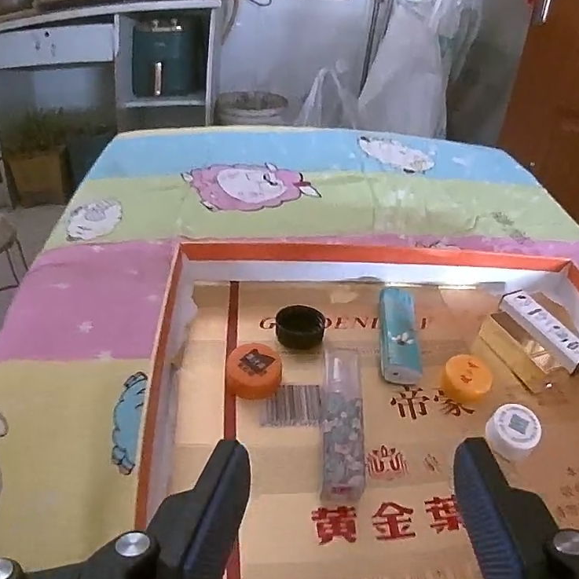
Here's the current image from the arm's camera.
* **farther item, the white box vs the white cap @ <514, 432>:** The white box.
* **the black cap @ <299, 326>-the cartoon sheep cloth closer to camera:** The black cap.
* **camera proximity the kitchen counter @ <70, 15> vs the shallow orange-rimmed cardboard tray:** The shallow orange-rimmed cardboard tray.
